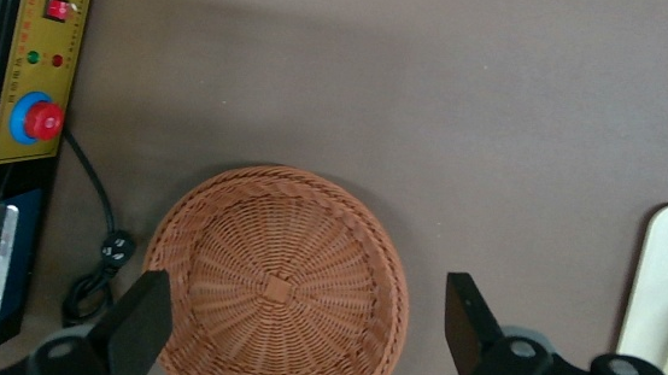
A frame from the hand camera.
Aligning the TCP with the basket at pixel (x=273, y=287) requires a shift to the left.
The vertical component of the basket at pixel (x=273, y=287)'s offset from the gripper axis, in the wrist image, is 19.0cm down.
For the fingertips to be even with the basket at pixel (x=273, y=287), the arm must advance 34.3cm.
